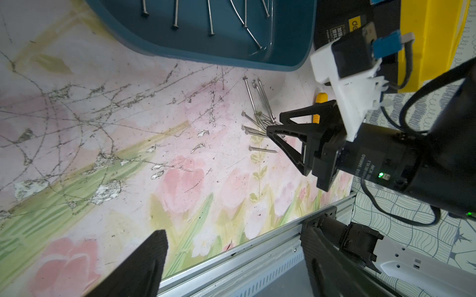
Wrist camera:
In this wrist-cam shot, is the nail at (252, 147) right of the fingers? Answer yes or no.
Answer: Yes
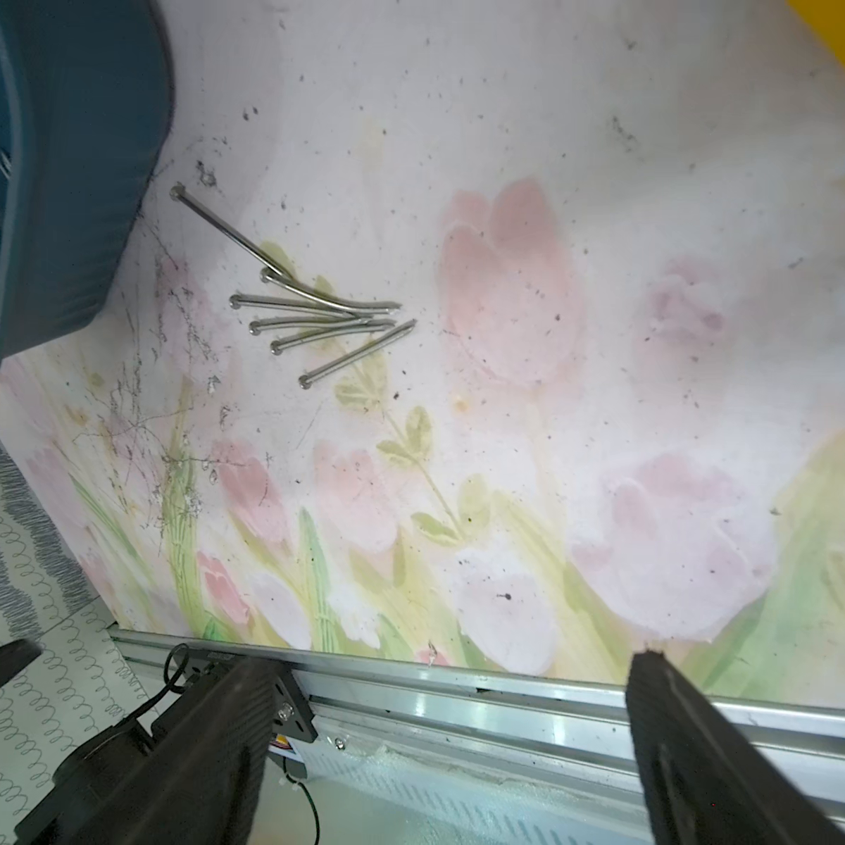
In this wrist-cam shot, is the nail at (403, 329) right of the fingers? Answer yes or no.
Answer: No
